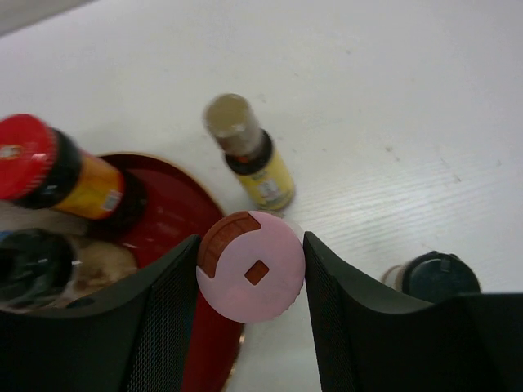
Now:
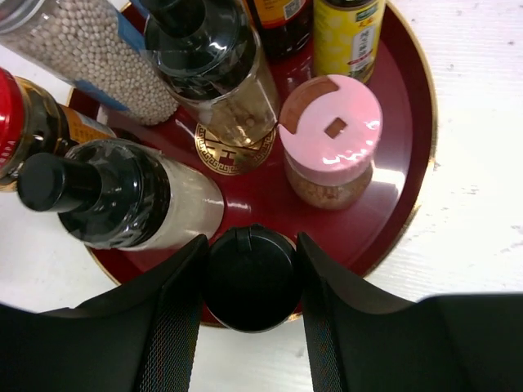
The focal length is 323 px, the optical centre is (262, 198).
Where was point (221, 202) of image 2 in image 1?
hidden
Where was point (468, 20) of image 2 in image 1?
hidden
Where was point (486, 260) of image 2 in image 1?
hidden
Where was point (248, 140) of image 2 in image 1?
hidden
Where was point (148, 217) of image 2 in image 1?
moved
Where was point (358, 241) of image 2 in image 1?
[221, 355]
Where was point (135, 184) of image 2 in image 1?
moved
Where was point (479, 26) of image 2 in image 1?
hidden
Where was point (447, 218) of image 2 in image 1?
hidden
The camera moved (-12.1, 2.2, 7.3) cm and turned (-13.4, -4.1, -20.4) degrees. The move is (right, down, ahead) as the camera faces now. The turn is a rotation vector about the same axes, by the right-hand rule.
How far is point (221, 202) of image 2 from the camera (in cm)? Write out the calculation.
In image 1: hidden, so can't triangulate
Estimated depth ~ 25.7 cm
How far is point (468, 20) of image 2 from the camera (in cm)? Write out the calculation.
In image 1: hidden, so can't triangulate
Estimated depth ~ 24.6 cm
